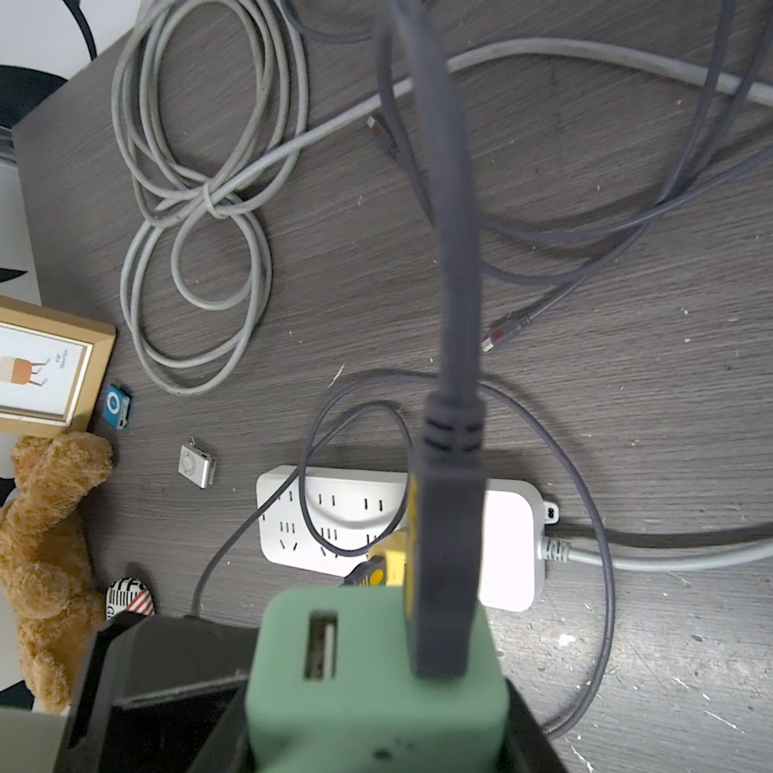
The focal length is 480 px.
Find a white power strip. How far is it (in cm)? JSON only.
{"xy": [351, 497], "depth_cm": 35.4}
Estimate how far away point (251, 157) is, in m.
0.388
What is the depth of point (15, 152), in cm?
57.3
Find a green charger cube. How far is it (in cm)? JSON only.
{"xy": [375, 745], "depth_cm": 7.0}
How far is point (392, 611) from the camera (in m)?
0.083
